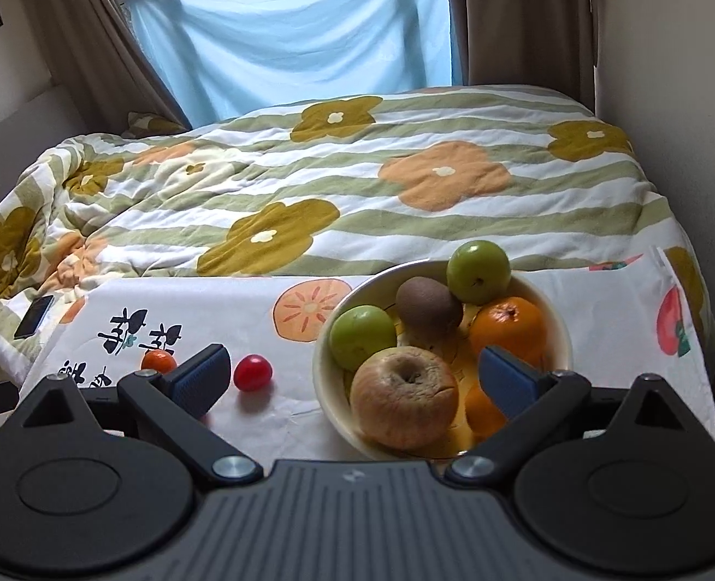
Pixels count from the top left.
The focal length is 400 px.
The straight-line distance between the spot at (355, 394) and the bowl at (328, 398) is 3.6 cm.
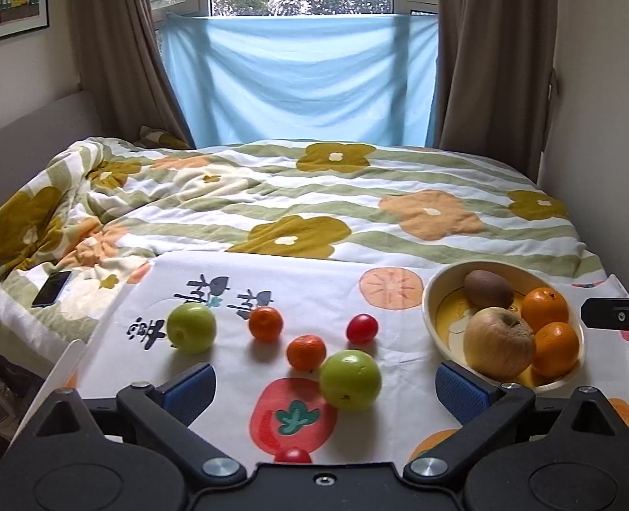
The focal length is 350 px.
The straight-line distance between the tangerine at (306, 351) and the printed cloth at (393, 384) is 8.9 cm.
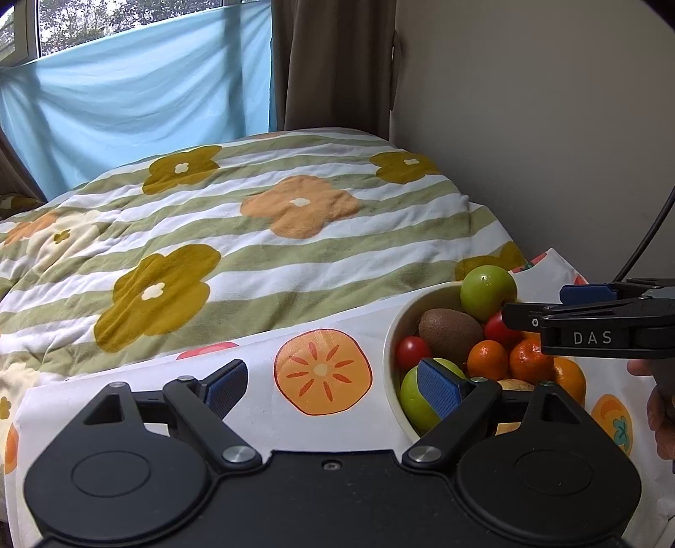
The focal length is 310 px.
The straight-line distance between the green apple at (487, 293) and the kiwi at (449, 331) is 4.8 cm.
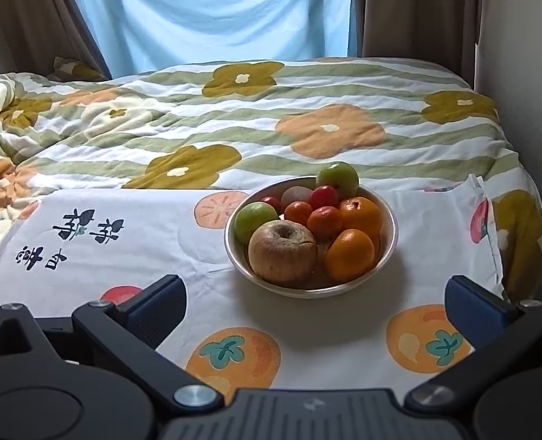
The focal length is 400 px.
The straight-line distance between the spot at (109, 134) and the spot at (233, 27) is 81.5 cm.
